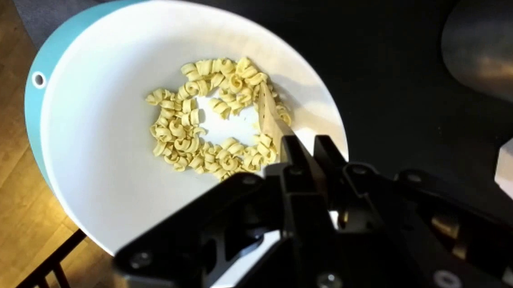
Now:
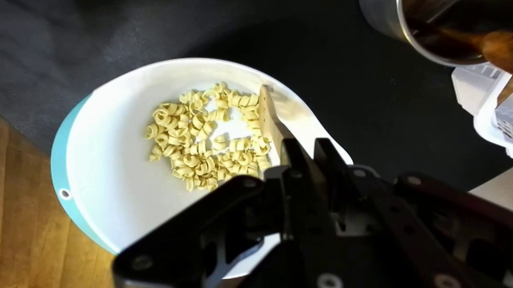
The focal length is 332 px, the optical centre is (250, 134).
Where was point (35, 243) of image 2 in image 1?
out of view
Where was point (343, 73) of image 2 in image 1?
[394, 104]
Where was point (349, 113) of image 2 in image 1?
[381, 148]
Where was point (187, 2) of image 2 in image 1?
out of view
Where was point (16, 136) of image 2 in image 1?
[6, 49]
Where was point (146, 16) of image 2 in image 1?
out of view
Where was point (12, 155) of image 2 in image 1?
out of view
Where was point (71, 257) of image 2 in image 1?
[4, 194]
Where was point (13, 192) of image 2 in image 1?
out of view
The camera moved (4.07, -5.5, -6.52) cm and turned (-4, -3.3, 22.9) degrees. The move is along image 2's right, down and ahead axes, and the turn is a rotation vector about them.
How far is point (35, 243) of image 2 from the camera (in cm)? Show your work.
Same point in image 1: out of view, so can't triangulate
Estimated depth ~ 170.3 cm
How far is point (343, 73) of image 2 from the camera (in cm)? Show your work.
Same point in image 1: (394, 104)
Lens distortion: small
Without the rotation = (394, 104) rotated by (4, 3.3, -22.9) degrees = (390, 20)
Disparity in y = 20 - 73 = -53 px
Pixels from centre = 20 - 134 = -114 px
Depth = (focal length * move down - pixels from centre * move ahead) / disparity = (332 * (-5.5) - (-114) * (-6.52)) / (-53) = (-1826 - 743.28) / (-53) = -2569.28 / (-53) = 48.5 cm
